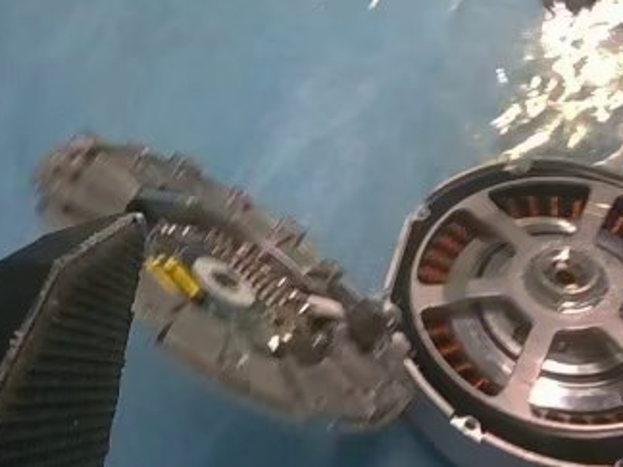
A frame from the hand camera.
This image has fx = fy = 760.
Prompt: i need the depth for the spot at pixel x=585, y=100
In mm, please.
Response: 286 mm

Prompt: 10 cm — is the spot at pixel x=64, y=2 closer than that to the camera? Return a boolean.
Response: False

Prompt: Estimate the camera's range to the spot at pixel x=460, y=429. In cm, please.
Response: 18.0 cm

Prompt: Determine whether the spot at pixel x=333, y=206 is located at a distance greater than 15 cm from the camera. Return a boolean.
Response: True

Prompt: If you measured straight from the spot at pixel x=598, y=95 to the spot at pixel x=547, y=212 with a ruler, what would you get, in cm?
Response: 9.4 cm

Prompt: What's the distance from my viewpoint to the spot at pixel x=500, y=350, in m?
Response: 0.193 m

